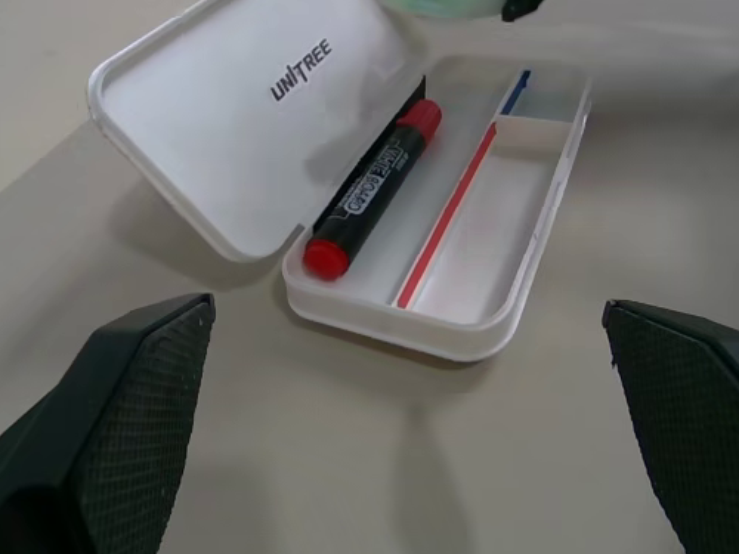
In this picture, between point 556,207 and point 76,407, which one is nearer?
point 76,407

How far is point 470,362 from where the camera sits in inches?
8.27

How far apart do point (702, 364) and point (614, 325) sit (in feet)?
0.093

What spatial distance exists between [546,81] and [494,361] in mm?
179

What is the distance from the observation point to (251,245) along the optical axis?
0.216m

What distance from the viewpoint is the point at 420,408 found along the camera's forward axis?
199 mm

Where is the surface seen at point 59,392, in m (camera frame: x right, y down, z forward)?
(-0.035, 0.013, 0.066)

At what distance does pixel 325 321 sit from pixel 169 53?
0.110m

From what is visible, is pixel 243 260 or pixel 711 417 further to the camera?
pixel 243 260

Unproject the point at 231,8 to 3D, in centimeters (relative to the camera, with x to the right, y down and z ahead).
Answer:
(-5.4, -10.5, 22.6)

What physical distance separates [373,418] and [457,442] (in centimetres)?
2.9

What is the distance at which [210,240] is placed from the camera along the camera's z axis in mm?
211

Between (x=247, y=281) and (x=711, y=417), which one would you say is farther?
(x=247, y=281)

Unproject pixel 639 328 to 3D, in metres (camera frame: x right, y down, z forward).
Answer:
(0.043, 0.008, 0.092)

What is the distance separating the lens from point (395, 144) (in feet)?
0.878

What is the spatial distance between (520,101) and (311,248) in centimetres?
15.4

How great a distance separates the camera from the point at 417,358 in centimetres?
21.4

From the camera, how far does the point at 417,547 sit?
0.169m

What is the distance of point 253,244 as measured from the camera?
21.6 centimetres

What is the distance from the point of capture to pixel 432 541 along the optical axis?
0.555 feet

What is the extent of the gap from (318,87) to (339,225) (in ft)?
0.215
